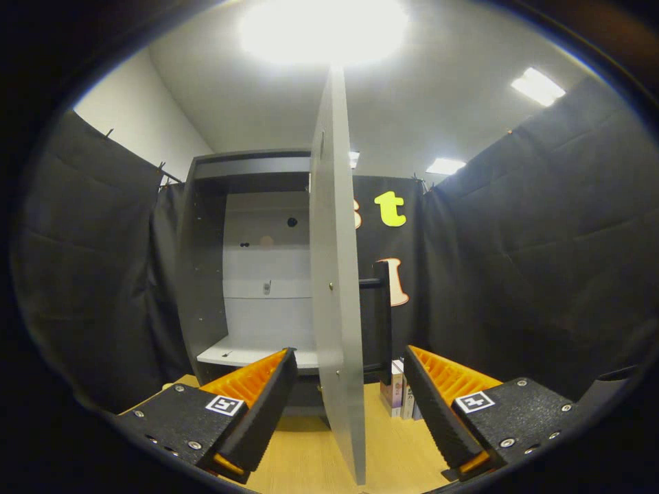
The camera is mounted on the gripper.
**Question:** Compute the depth of pixel [228, 163] in camera coordinates. Answer in centimetres.
**Answer:** Its depth is about 59.0 cm.

**Question:** How much is the distance from pixel [430, 232] to pixel [485, 307]? Answer in centimetres.
**Answer:** 55.9 cm

**Question:** From the camera's point of view, which is nearer: pixel [294, 215] or pixel [390, 189]?
**Answer:** The nearer one is pixel [294, 215].

**Question:** Camera-to-pixel [430, 232] range? Answer in centimetres.
**Answer:** 112.0 cm or so.

**Question:** Measure the straight-line distance from pixel [214, 262] to pixel [390, 189]. Answer in centimetres.
**Answer:** That's roughly 103.9 cm.

**Question:** Estimate the camera's range to pixel [214, 262]. Answer in centimetres.
**Answer:** Close to 70.9 cm.

